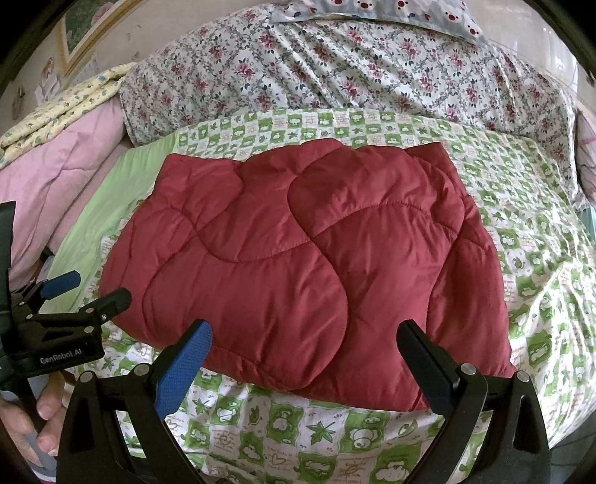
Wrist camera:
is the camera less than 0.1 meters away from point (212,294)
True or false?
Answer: False
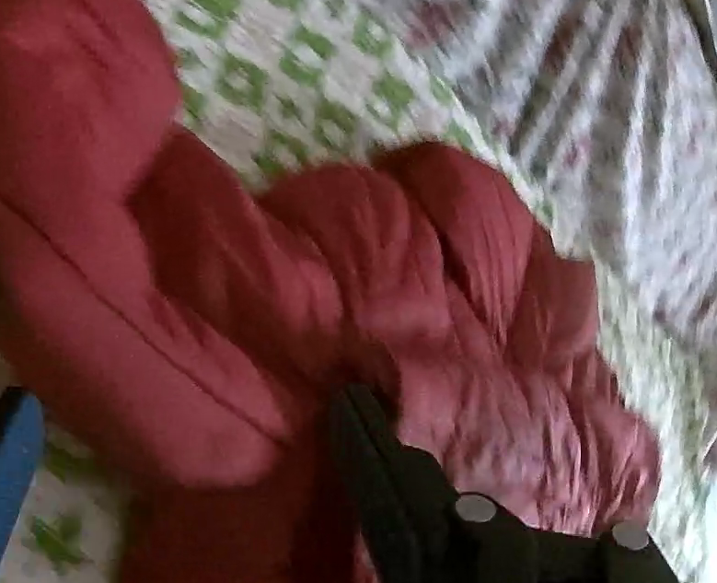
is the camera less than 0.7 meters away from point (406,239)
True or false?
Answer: True
